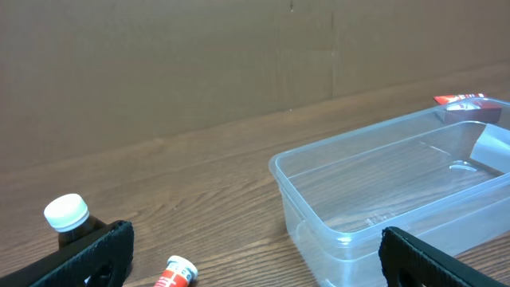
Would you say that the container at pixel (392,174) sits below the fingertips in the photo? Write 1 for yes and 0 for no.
0.
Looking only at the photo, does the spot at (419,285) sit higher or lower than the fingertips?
Lower.
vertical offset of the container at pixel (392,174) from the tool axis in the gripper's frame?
Down by 124 mm.
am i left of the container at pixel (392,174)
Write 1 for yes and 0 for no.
1
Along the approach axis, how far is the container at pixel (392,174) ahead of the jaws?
233 mm.
